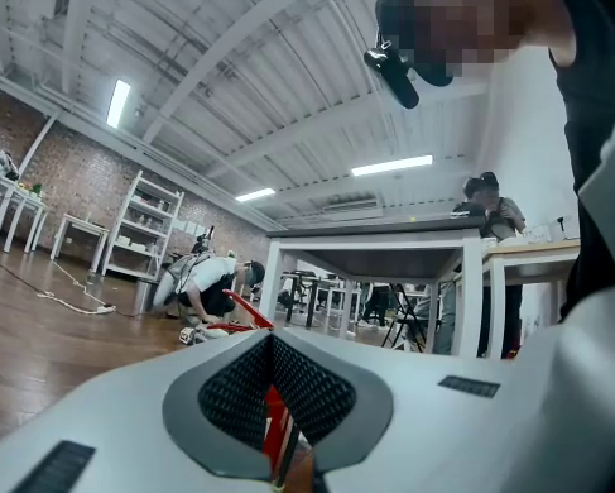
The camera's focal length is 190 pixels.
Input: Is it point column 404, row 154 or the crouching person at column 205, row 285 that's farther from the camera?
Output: point column 404, row 154
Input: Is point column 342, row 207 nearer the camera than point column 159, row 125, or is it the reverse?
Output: point column 159, row 125
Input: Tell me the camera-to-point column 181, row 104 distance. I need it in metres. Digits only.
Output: 2.17
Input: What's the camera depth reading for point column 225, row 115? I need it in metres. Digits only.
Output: 2.49
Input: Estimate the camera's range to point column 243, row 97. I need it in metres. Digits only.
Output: 2.19
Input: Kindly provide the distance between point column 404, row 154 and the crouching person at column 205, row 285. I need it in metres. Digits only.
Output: 3.66
